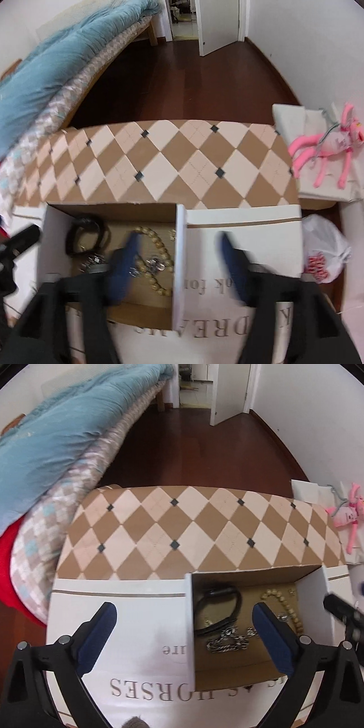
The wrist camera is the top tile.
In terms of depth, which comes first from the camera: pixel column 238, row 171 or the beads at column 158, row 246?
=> beads at column 158, row 246
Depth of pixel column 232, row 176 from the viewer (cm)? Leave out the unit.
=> 24.6
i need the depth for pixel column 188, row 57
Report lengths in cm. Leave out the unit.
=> 131.4
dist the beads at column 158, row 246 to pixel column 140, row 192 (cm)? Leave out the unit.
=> 8.5
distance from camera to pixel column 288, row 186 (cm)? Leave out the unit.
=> 22.9
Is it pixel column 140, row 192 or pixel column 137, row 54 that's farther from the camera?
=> pixel column 137, row 54
